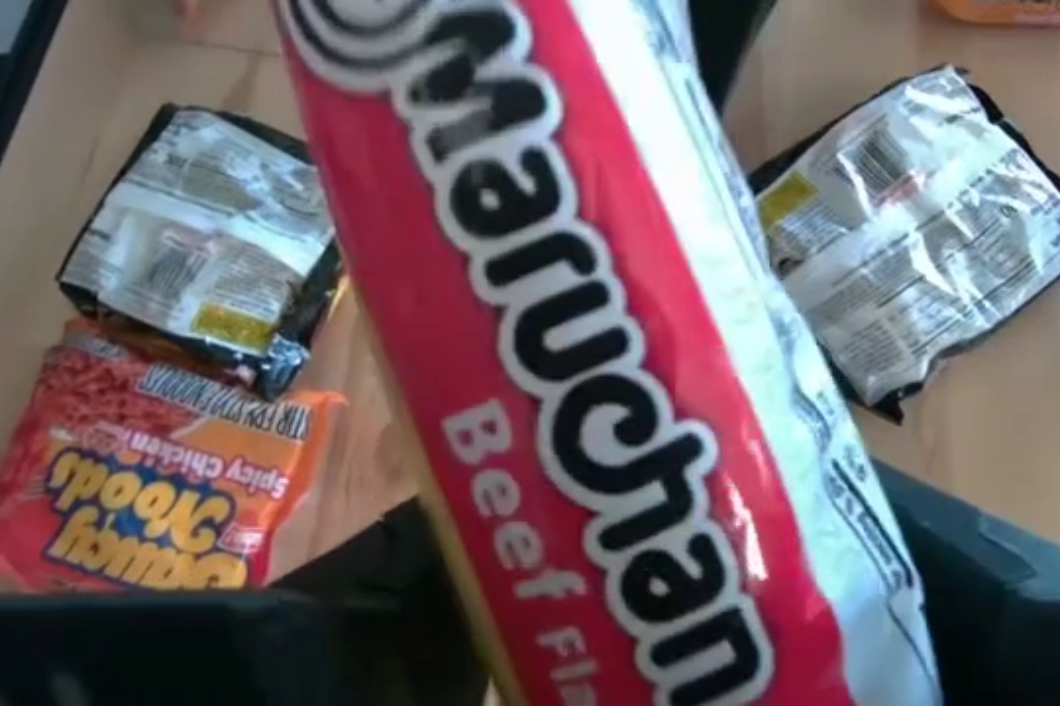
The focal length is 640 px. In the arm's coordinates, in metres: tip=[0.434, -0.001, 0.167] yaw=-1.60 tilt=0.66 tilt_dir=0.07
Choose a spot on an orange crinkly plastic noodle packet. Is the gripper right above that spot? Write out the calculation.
Orange crinkly plastic noodle packet: pixel (150, 483)
Going straight down, the gripper lands at: (671, 460)
Offset right in the picture ~ -0.205 m
Offset up in the picture ~ 0.008 m, after correcting for the viewing angle (in raw pixels, the point is below the landing spot)
Picture right, in the arm's axes = (cos(yaw), sin(yaw)) = (cos(-1.60), sin(-1.60)) = (-0.029, -1.000)
Picture up, in the arm's axes = (-sin(yaw), cos(yaw)) = (1.000, -0.029)
Move = offset right * picture right + offset up * picture up = -0.205 * (-0.029, -1.000) + 0.008 * (1.000, -0.029) = (0.014, 0.205) m
Target = tip + move = (0.434, -0.001) + (0.014, 0.205) = (0.448, 0.204) m
Length of the move = sqrt(0.014**2 + 0.205**2) = 0.205 m
Lined up (within 0.02 m)? 0.205 >= 0.02, so no
